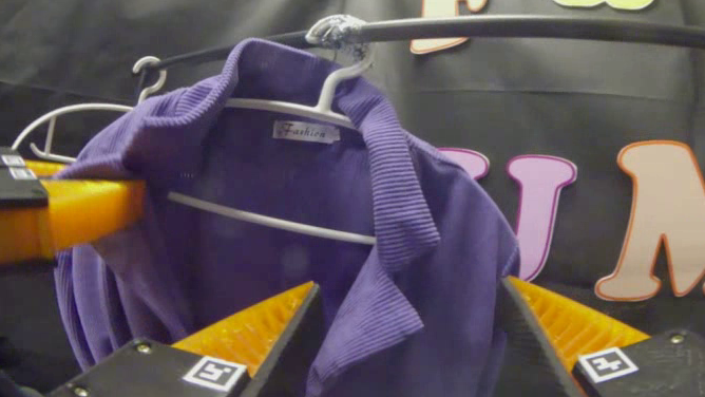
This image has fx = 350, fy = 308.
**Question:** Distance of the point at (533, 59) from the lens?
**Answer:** 20.2 in.

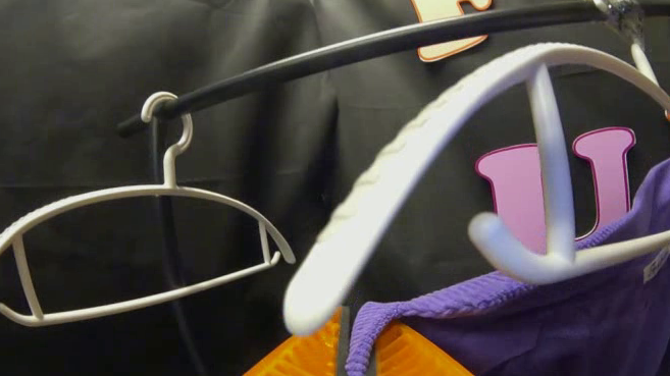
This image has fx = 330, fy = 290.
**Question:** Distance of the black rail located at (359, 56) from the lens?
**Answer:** 7.5 in.

